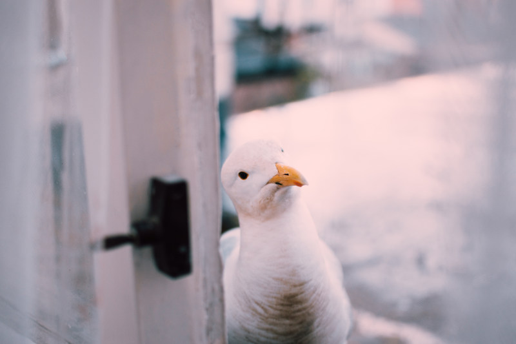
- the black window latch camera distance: 18 in
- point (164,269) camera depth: 18 in
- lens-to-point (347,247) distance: 22 in
